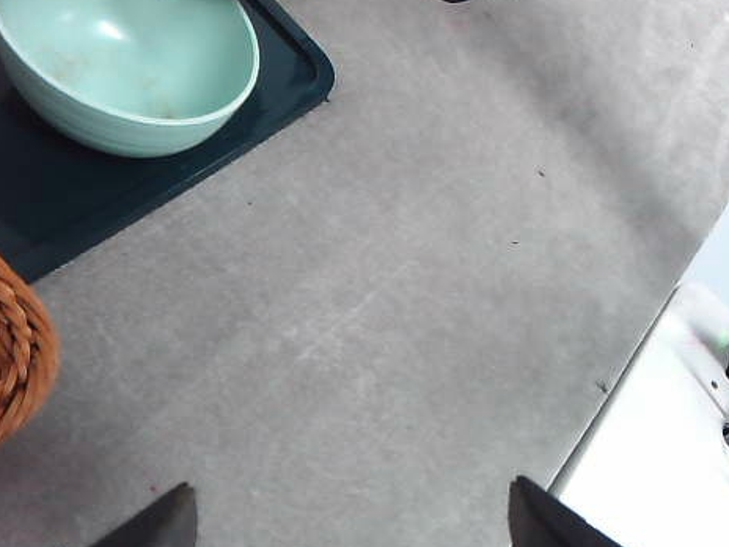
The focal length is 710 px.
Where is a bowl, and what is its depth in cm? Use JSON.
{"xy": [135, 65], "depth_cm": 38.2}
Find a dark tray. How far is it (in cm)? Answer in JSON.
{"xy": [41, 195], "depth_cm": 33.3}
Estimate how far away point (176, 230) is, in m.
0.36
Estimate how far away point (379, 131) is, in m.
0.46
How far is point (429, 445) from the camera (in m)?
0.37
